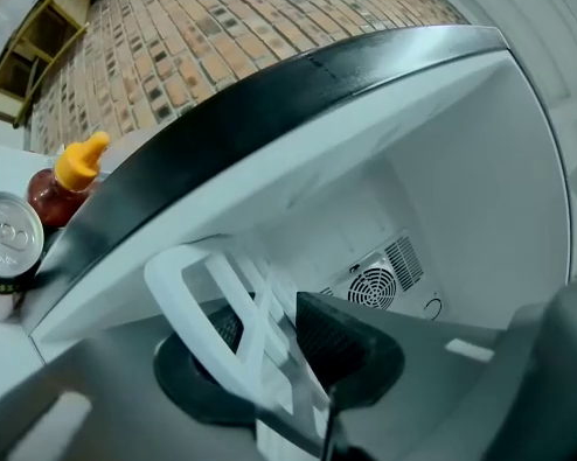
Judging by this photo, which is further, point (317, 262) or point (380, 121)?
point (317, 262)

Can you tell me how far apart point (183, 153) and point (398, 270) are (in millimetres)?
319

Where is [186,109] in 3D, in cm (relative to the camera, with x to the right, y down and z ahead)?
(-25.6, -30.4, 33.9)

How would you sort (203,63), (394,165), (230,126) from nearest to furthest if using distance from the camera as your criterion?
(230,126) < (394,165) < (203,63)

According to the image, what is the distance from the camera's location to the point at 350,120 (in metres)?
0.039

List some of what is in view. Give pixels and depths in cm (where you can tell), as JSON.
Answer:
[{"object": "sauce bottle", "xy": [63, 180]}, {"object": "fan vent", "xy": [372, 285], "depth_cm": 25.5}, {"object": "can", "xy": [1, 250]}]

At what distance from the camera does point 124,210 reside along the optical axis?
0.037 m

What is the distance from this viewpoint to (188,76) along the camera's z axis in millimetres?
324

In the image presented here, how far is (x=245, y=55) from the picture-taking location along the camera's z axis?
326 millimetres

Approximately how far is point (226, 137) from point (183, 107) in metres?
0.484

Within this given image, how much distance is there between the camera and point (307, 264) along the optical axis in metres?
0.260

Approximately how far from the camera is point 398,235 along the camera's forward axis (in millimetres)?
261

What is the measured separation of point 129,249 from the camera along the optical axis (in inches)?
1.53

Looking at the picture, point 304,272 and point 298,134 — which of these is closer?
point 298,134

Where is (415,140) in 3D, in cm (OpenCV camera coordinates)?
(22.2, -14.8, 24.7)

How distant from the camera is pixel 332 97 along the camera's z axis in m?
0.037

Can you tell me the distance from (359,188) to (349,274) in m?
0.130

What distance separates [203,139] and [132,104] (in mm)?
614
